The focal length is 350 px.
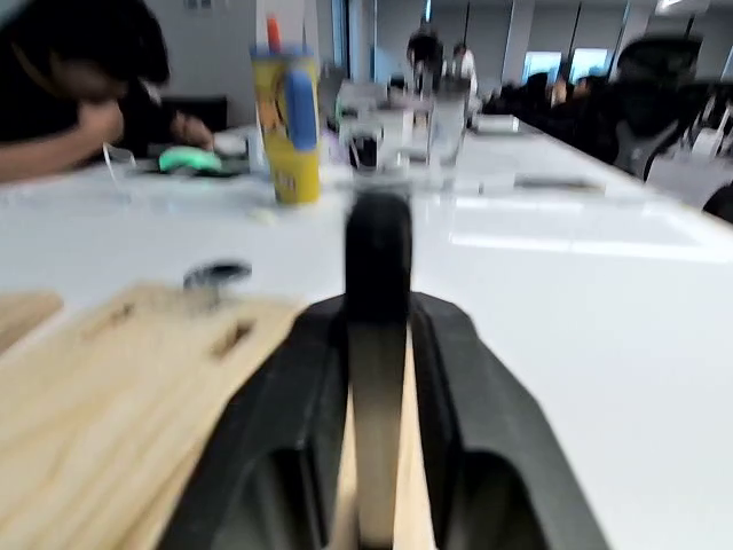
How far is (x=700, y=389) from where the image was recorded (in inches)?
8.11

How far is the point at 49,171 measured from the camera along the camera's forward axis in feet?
2.18

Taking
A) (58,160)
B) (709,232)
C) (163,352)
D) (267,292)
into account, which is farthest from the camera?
(58,160)

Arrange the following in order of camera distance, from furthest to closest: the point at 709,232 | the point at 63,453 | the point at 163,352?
the point at 709,232 > the point at 163,352 > the point at 63,453

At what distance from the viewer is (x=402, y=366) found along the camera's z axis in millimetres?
76

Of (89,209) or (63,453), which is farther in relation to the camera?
(89,209)

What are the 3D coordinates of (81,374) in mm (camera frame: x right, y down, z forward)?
(-151, 43, 181)

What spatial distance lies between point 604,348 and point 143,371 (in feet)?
0.94

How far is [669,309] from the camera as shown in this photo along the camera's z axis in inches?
11.16

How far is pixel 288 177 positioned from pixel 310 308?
1.536 feet

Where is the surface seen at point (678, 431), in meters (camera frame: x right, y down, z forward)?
(0.161, 0.073, 0.180)

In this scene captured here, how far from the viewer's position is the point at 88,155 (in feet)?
2.37

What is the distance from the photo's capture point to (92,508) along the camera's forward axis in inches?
4.84

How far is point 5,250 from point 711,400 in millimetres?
631

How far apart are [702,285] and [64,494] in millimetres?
468

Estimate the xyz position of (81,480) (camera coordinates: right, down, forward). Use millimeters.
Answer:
(-110, 72, 131)

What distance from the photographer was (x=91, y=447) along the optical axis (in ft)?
0.47

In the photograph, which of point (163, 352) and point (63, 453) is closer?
point (63, 453)

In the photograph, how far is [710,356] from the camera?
232mm

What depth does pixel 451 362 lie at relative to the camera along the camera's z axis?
2.62 inches

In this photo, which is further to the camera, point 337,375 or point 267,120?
point 267,120

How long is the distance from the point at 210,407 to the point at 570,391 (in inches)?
7.80
